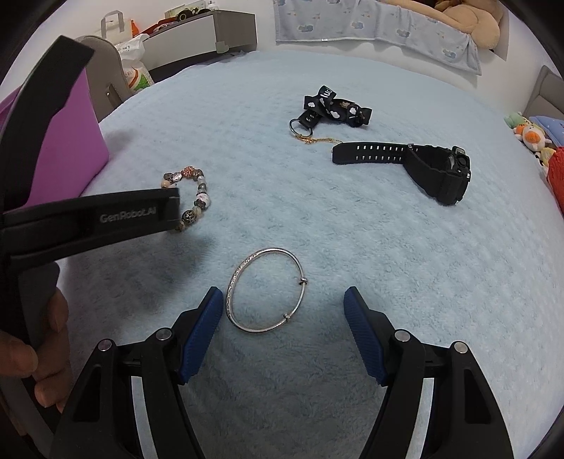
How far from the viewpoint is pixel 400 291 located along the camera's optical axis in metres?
0.113

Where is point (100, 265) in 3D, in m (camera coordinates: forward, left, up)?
(0.128, 0.147, -0.019)

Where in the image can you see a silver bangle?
(266, 291)

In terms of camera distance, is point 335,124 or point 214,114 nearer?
point 335,124

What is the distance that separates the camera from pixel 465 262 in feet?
0.394

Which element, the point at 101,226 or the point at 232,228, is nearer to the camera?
the point at 101,226

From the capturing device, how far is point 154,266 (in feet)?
0.420

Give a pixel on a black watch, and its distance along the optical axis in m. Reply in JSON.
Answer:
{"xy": [420, 166], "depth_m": 0.154}

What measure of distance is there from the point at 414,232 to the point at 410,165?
0.074m

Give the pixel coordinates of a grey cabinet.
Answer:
(197, 35)

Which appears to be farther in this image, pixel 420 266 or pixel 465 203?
pixel 465 203

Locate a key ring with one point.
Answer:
(333, 109)

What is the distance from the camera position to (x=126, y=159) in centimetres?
22.2

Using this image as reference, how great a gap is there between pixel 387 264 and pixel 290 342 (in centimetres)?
7.5

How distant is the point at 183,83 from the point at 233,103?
379 mm

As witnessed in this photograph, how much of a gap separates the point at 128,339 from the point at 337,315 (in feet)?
0.411

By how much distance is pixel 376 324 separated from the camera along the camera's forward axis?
3.14 inches

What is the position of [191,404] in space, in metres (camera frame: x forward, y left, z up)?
(0.080, 0.047, -0.083)

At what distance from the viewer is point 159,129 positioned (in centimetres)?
26.5

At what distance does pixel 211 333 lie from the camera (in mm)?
92

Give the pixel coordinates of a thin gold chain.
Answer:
(319, 140)

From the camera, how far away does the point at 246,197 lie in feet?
0.528
